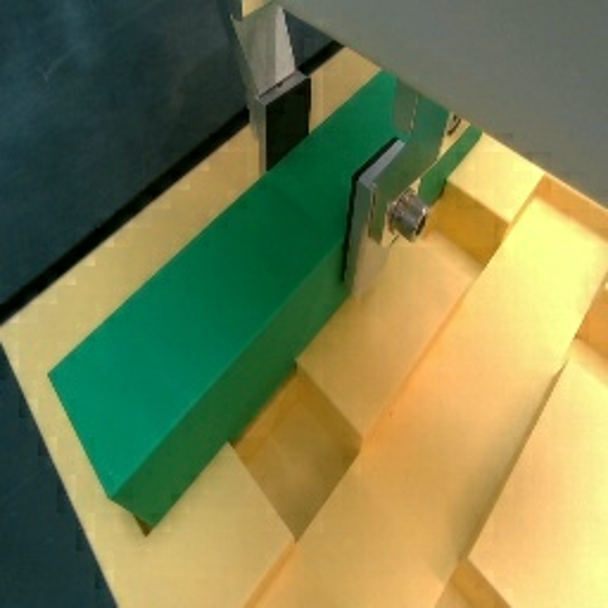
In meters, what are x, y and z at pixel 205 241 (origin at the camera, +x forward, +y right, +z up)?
(0.122, -0.030, 0.016)

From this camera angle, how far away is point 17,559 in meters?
0.165

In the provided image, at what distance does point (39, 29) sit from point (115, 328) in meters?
0.205

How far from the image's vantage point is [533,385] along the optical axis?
0.141 metres

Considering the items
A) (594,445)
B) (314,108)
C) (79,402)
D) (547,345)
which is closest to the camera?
(79,402)

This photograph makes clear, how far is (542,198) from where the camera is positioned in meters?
0.181

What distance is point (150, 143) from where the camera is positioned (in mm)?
261

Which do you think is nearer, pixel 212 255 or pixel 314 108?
pixel 212 255

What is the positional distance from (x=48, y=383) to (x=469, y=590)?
159 millimetres

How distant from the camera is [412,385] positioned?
14.3 cm

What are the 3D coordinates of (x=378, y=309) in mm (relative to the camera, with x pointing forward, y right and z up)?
(149, 33, -1)

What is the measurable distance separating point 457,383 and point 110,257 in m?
0.154

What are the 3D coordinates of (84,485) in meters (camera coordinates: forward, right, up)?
(0.124, -0.072, -0.045)

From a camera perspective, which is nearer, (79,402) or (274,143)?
(79,402)

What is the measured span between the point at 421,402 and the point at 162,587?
0.099m

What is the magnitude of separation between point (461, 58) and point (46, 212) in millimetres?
254

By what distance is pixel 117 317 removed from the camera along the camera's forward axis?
0.362ft

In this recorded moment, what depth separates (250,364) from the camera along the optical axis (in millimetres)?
113

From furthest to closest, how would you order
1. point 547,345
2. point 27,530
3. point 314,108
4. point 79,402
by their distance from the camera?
point 314,108, point 27,530, point 547,345, point 79,402

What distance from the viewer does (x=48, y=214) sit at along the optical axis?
23.2 centimetres

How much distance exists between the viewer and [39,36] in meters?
0.226

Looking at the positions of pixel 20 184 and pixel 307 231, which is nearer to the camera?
pixel 307 231

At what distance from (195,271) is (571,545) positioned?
0.423 feet
